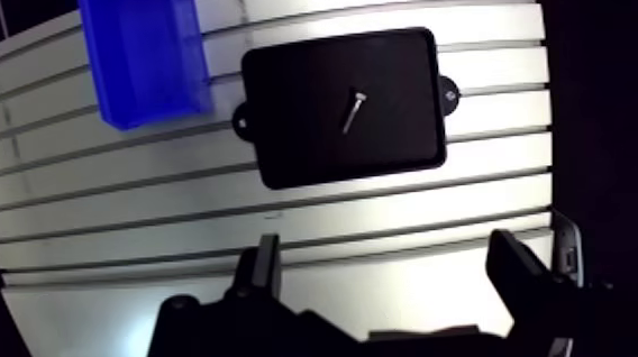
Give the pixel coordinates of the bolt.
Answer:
(353, 110)

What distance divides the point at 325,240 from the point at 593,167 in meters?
1.370

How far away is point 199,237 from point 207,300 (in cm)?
8.1

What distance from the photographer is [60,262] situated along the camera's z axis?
51.6 centimetres

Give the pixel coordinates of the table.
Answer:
[398,219]

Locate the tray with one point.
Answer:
(295, 146)

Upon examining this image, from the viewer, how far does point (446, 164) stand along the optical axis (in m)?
0.466

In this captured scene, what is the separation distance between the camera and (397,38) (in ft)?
1.399

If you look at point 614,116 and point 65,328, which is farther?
point 614,116

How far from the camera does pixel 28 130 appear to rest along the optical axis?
0.467m

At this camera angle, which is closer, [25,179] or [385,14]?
[385,14]

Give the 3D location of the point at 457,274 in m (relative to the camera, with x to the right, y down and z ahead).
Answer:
(0.167, 0.115, 0.492)

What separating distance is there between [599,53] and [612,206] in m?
0.604

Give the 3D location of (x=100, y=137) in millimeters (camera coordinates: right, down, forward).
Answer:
(-260, -51, 467)

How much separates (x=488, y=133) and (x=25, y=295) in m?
0.675

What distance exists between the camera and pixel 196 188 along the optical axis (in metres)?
0.482

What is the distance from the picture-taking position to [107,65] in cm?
39.4

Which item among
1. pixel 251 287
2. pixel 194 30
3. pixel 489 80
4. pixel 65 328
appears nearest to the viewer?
pixel 251 287

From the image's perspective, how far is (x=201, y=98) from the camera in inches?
16.22

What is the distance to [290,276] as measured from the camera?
50.0 cm
